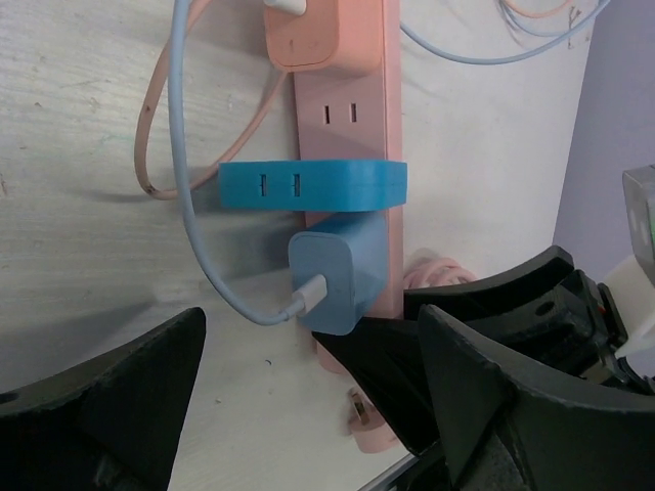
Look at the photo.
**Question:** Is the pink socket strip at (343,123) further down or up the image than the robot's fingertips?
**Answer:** In the image, the pink socket strip at (343,123) appears further up.

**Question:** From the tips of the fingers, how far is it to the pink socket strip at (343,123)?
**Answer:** roughly 8.1 cm

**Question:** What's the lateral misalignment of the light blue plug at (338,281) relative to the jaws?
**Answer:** Around 1.0 cm right.

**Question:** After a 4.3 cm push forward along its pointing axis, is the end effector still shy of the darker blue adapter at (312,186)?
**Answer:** no

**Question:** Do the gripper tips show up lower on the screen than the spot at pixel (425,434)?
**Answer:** No.

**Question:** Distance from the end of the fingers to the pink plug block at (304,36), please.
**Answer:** The fingertips are 9.8 cm from the pink plug block at (304,36).

